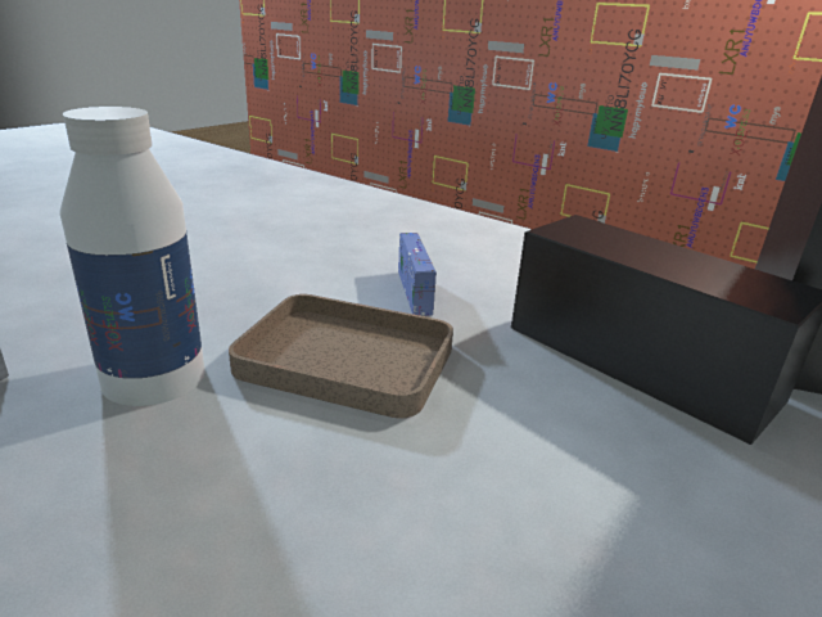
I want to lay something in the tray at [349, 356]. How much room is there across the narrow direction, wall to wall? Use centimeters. roughly 7 centimeters
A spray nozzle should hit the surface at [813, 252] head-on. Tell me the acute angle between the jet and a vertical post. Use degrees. roughly 90°
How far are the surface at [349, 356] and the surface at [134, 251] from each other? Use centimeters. roughly 12 centimeters
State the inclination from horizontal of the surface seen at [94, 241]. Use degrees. roughly 90°
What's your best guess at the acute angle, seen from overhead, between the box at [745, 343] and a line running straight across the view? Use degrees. roughly 47°
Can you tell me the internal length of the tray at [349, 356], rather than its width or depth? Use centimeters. roughly 10 centimeters
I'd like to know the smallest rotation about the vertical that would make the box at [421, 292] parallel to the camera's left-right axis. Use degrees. roughly 81°
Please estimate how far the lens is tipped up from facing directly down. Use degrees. roughly 63°
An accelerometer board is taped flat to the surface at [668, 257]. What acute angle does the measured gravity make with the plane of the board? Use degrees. roughly 90°
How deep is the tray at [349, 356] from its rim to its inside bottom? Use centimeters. roughly 1 centimeter
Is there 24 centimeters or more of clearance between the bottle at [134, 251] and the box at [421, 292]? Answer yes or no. no
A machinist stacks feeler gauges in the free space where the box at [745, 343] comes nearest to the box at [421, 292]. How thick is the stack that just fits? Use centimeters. roughly 5 centimeters
